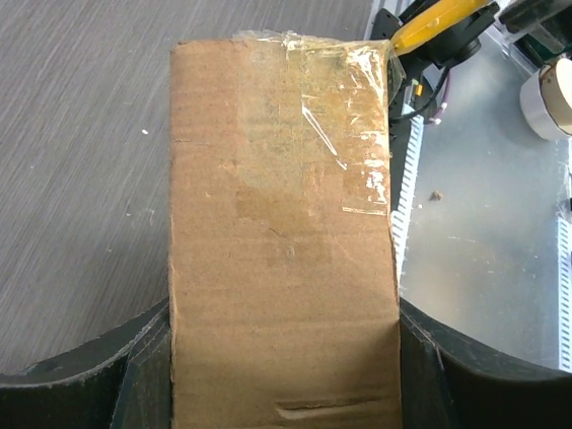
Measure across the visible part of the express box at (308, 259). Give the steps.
Real size ≈ 6.0 cm
Edge pixels: (169, 261), (394, 258)
Apparent size = sqrt((394 - 169)^2 + (261 - 258)^2) = 225 px
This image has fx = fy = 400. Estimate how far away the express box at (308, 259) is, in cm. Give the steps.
Depth = focal length * real size / apparent size = 400 * 6.0 / 225 = 10.7 cm
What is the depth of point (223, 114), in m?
0.109
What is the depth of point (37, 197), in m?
0.304
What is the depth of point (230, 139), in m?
0.108
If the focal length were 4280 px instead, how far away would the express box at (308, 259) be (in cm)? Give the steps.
Depth = focal length * real size / apparent size = 4280 * 6.0 / 225 = 114.1 cm
